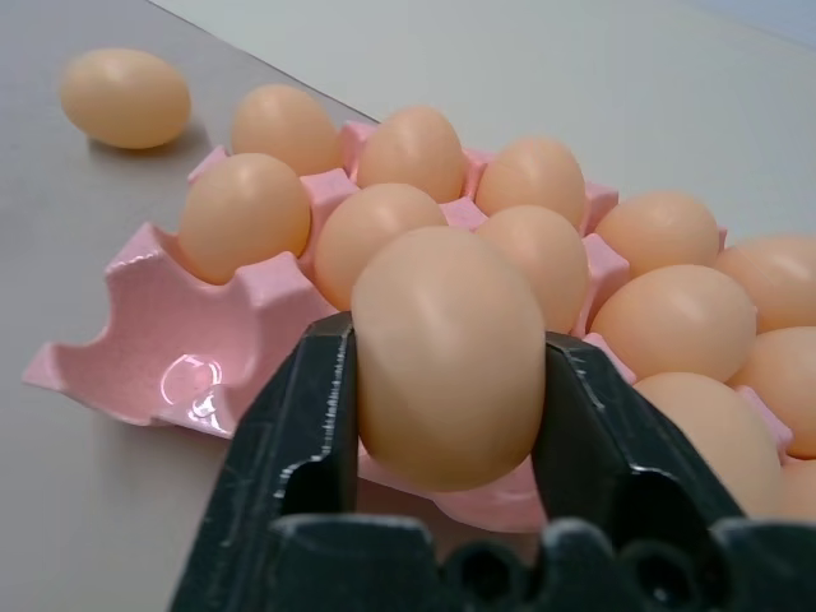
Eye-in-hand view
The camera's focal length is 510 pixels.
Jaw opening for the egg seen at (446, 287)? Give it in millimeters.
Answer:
30 millimeters.
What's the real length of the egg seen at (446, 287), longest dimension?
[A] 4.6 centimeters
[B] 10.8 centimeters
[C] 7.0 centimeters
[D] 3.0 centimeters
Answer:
A
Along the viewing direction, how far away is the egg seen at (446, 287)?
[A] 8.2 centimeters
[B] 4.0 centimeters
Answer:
A
